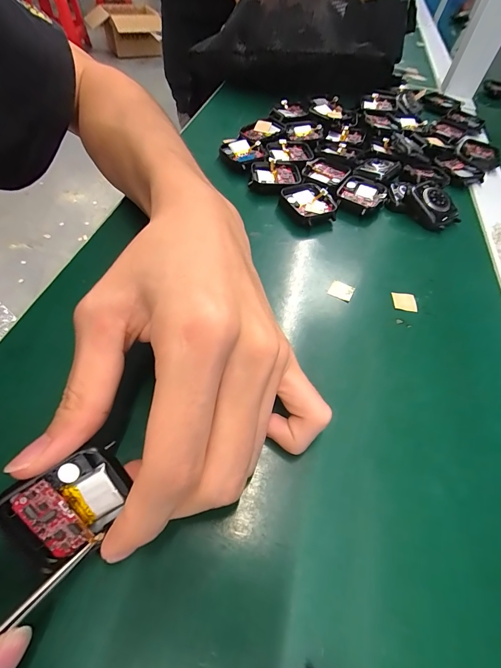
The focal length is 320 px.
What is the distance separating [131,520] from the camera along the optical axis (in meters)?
0.104

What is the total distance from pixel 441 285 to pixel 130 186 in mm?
228

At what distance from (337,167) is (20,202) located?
5.407ft

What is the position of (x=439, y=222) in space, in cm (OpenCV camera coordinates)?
(15.5, -9.2, 26.2)

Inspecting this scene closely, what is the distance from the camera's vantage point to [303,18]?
39.4cm

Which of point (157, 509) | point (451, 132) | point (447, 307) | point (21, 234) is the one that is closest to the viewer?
point (157, 509)

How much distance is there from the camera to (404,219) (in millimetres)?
276

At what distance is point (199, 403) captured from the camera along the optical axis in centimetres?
10.1

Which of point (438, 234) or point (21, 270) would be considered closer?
point (438, 234)

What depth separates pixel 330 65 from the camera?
374mm

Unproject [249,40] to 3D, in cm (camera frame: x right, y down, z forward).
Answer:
(-0.1, -35.0, 38.1)

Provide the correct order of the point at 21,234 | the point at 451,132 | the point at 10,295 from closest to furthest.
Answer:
1. the point at 451,132
2. the point at 10,295
3. the point at 21,234

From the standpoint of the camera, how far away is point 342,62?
0.362 meters

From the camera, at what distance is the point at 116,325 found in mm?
128

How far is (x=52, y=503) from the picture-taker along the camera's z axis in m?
0.119

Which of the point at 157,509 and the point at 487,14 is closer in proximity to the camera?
the point at 157,509

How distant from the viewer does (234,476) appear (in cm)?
11.3

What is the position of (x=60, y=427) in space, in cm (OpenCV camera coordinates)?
(-6.8, 3.4, 11.4)

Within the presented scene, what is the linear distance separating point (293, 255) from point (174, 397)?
0.167 metres

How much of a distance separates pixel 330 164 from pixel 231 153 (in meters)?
0.094

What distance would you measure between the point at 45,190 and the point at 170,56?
0.952 meters

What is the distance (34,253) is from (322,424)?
4.789 ft

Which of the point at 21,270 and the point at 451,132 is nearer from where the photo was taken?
the point at 451,132
